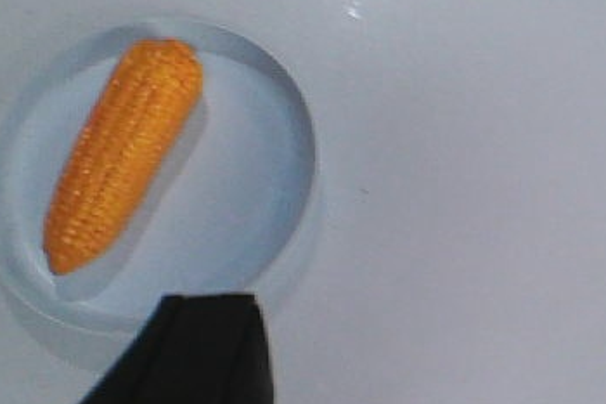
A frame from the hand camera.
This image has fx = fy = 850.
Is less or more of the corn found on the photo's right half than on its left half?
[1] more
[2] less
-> 2
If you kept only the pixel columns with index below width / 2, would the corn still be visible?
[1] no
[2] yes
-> 2
